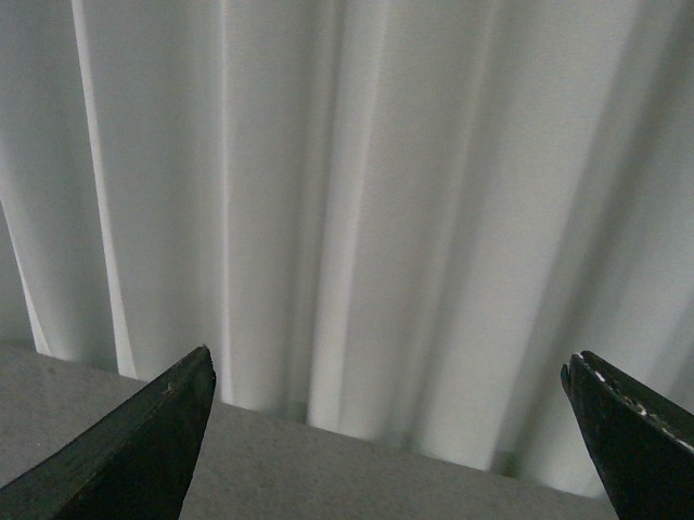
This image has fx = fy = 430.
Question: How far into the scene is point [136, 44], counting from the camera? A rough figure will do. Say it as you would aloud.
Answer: Four hundred forty millimetres.

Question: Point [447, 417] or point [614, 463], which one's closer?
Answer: Point [614, 463].

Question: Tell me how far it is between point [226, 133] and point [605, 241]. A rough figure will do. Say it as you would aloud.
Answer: Four hundred thirteen millimetres.

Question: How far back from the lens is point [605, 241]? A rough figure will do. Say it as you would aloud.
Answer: Four hundred fifty-four millimetres.

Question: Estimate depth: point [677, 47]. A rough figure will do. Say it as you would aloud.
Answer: Three hundred seventy-one millimetres.

